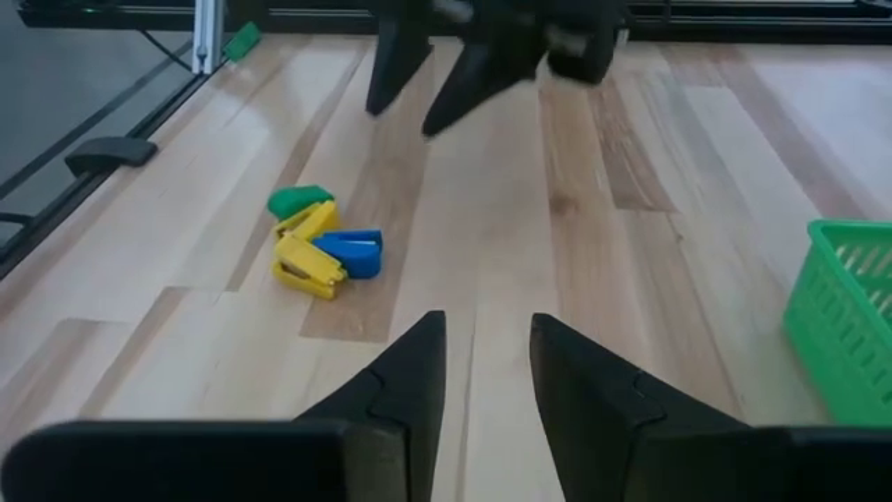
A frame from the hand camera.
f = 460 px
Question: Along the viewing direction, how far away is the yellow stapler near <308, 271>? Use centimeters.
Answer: About 24.2 centimeters.

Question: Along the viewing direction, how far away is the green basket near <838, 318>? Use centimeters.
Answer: About 18.7 centimeters.

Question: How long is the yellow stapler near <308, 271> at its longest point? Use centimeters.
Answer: Around 3.7 centimeters, longest side.

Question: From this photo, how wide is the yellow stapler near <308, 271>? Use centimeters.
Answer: That'd be about 2.6 centimeters.

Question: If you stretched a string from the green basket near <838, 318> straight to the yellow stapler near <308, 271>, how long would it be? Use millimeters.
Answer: About 243 millimeters.

